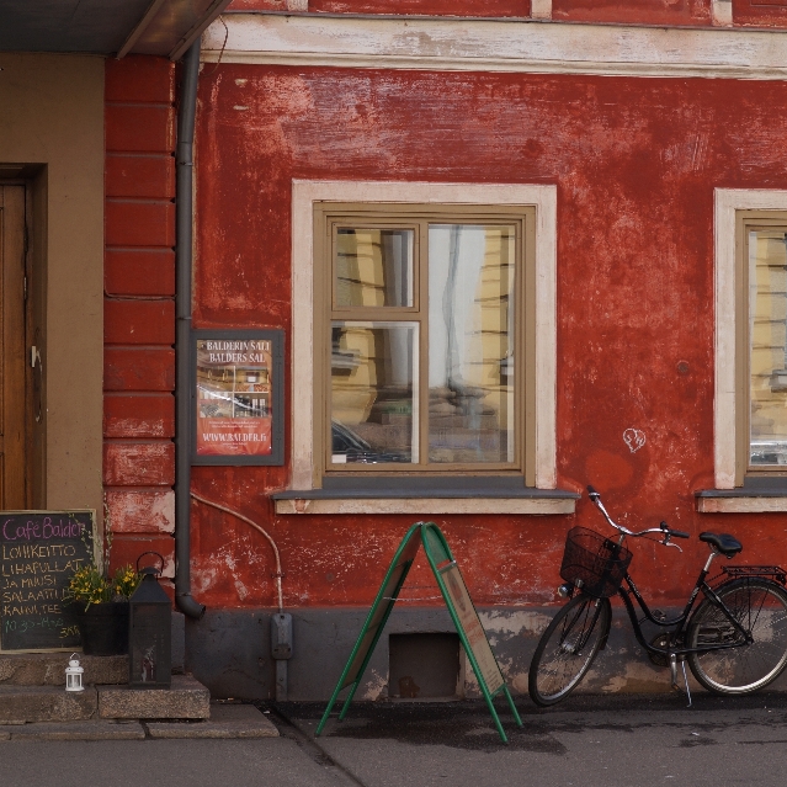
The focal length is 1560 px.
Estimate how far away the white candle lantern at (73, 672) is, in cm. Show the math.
Endpoints: (74, 653), (74, 692)
Actual size ~ 20.3 cm
Apparent size = 692 - 653 = 39 px
Distance from the camera = focal length * actual size / apparent size = 1560 * 20.3 / 39 = 812.0 cm
